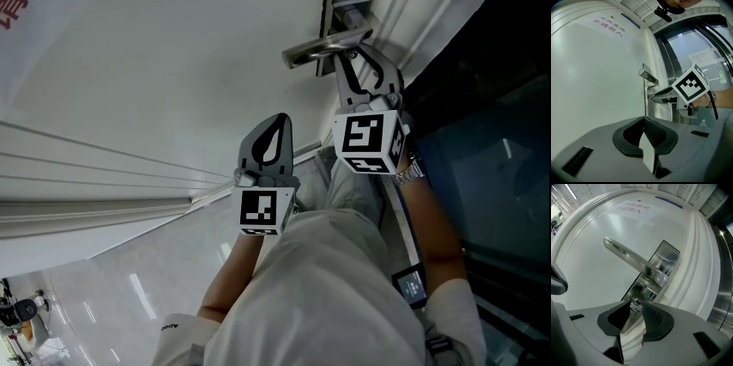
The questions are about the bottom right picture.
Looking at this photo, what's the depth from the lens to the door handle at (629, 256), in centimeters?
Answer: About 7.7 centimeters.
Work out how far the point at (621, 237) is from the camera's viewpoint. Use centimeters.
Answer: Roughly 15.0 centimeters from the viewpoint.
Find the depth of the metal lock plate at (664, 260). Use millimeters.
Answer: Depth: 144 millimeters.
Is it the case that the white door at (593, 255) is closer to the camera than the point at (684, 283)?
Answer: No
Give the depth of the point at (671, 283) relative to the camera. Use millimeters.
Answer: I'd estimate 139 millimeters.
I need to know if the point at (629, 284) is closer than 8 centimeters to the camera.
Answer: No
